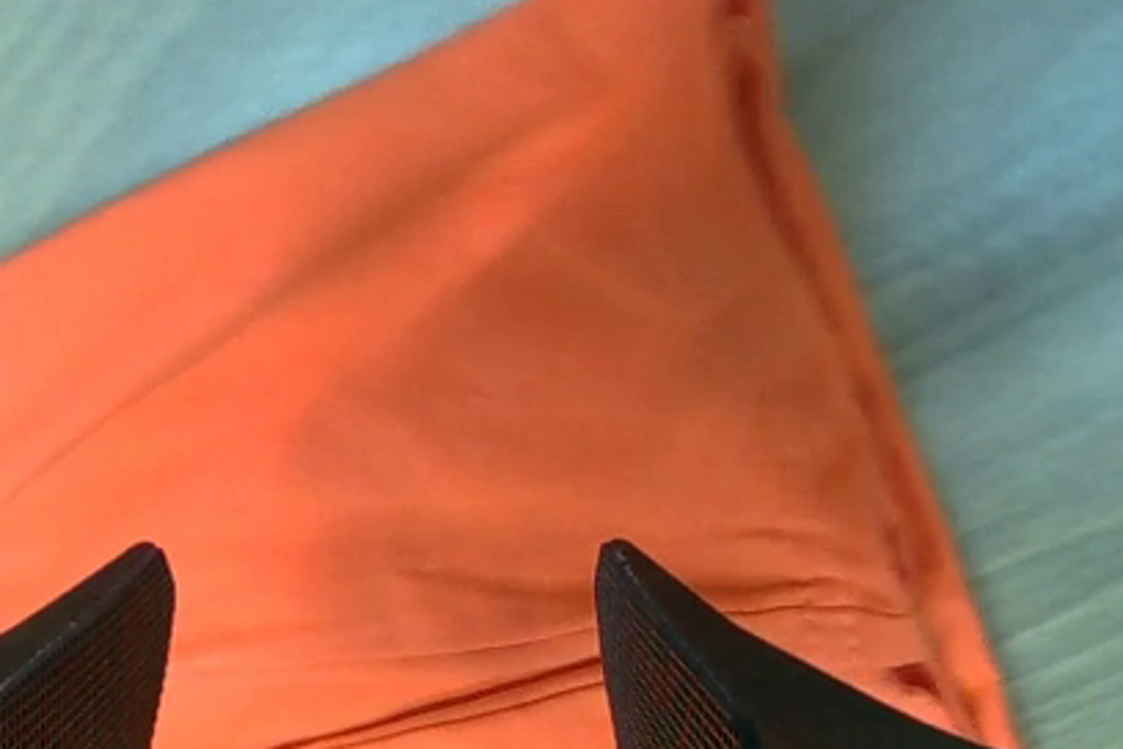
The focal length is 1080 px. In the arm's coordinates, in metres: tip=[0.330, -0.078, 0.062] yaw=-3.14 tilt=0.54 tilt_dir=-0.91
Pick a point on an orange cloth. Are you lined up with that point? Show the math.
Orange cloth: pixel (513, 307)
Spot straight below the gripper: (471, 432)
Gap right in the image ≈ 0.007 m
Gap up in the image ≈ 0.023 m
Image right, in the arm's axes = (cos(yaw), sin(yaw)) = (cos(-3.14), sin(-3.14)) = (-1.000, -0.002)
Image up, in the arm's axes = (-sin(yaw), cos(yaw)) = (0.002, -1.000)
Move = gap right × image right + gap up × image up = 0.007 × (-1.000, -0.002) + 0.023 × (0.002, -1.000) = (-0.007, -0.023) m
Target = tip + move = (0.330, -0.078) + (-0.007, -0.023) = (0.323, -0.101) m
Distance to move = √((-0.007)² + (-0.023)²) = 0.024 m
Lined up (within 0.02 m)? 0.024 ≥ 0.02, so no
